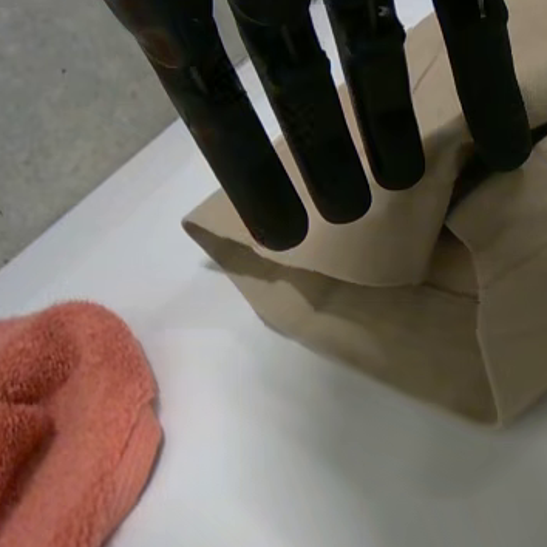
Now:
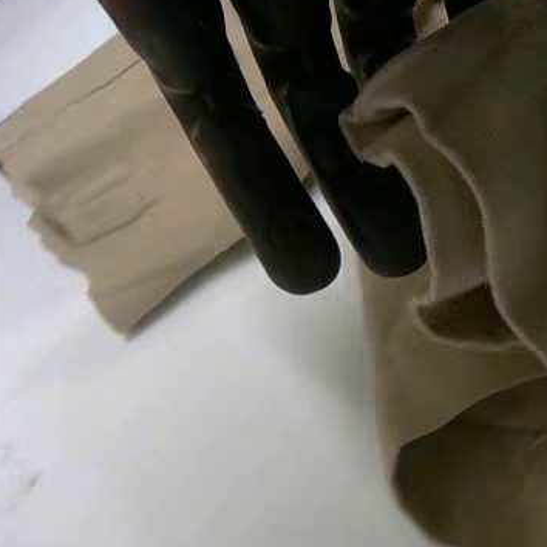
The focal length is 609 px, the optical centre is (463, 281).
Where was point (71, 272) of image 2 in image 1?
[388, 396]
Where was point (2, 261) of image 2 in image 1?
[253, 388]
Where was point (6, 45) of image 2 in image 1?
[191, 157]
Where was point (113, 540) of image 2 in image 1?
out of view
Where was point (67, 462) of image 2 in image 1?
out of view
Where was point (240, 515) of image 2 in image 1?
out of view
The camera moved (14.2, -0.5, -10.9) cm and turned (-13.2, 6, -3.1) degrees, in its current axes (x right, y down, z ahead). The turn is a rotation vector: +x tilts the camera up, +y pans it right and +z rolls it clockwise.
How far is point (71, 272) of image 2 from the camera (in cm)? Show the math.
In image 1: (388, 396)
Lens distortion: small
Corrected for the turn = (388, 396) rotated by (13.2, -6, 3.1) degrees = (321, 249)
Disparity in x = 321 - 71 = 250 px
Pixels from centre = 321 - 463 = -142 px
Depth = (focal length * move right - pixels from centre * move ahead) / disparity = (609 * 14.2 - (-142) * (-10.9)) / 250 = (8647.8 - 1547.8) / 250 = 7100 / 250 = 28.4 cm
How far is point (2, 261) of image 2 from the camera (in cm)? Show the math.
In image 1: (253, 388)
Lens distortion: too large to triangulate
Depth ~ 30.3 cm
